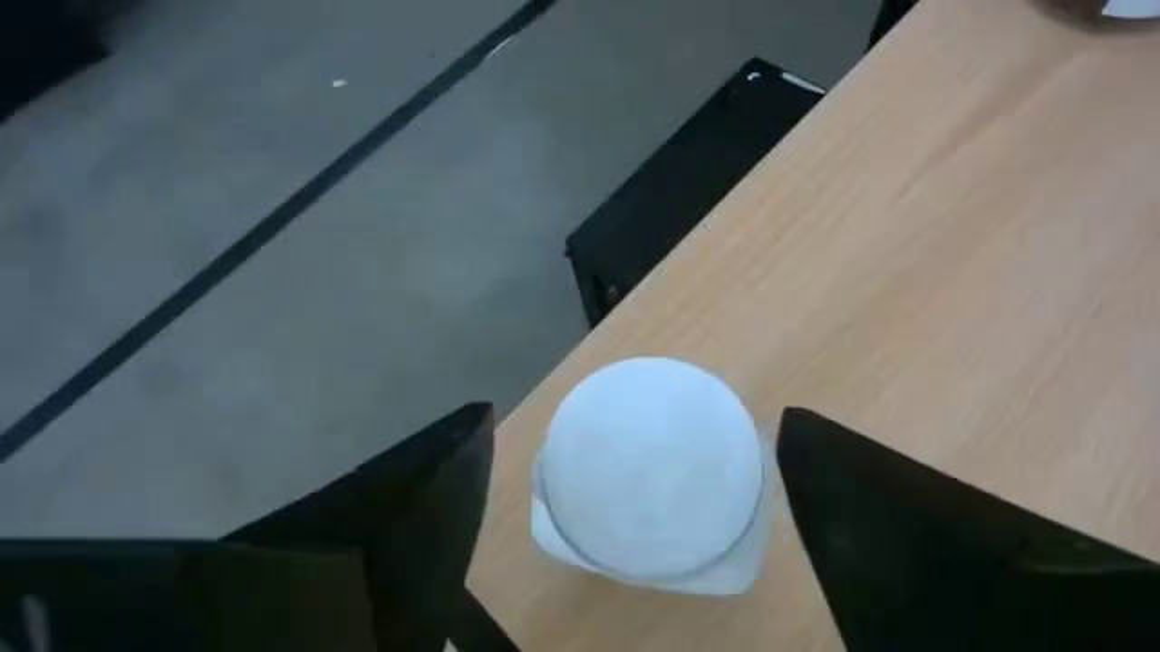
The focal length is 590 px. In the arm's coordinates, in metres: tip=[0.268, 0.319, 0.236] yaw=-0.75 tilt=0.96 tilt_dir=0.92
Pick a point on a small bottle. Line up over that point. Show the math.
Small bottle: pixel (613, 497)
Spot straight below the gripper: (639, 434)
Gap right in the image ~ -0.005 m
Gap up in the image ~ -0.009 m
Image right, in the arm's axes = (cos(yaw), sin(yaw)) = (cos(-0.75), sin(-0.75)) = (0.732, -0.682)
Image up, in the arm's axes = (-sin(yaw), cos(yaw)) = (0.682, 0.732)
Move = gap right * image right + gap up * image up = -0.005 * (0.732, -0.682) + (-0.009) * (0.682, 0.732) = (-0.010, -0.003) m
New position = tip + move = (0.268, 0.319) + (-0.010, -0.003) = (0.258, 0.316) m
Distance to move = sqrt((-0.010)**2 + (-0.003)**2) = 0.010 m
Lined up before the move (within 0.02 m)? 0.010 < 0.02, so yes
